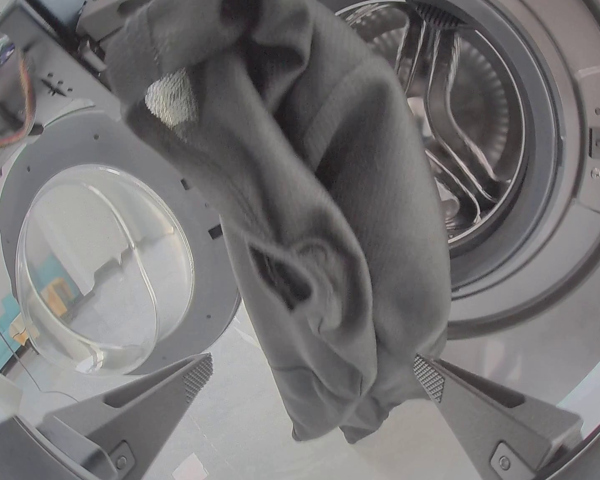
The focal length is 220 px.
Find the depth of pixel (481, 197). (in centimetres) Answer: 35.8
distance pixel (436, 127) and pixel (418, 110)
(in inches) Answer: 1.8
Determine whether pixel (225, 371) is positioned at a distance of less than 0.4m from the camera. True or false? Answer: False.
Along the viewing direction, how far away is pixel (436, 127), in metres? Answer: 0.331
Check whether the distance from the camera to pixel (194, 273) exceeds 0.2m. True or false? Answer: True.
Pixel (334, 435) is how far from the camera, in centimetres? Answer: 34.5
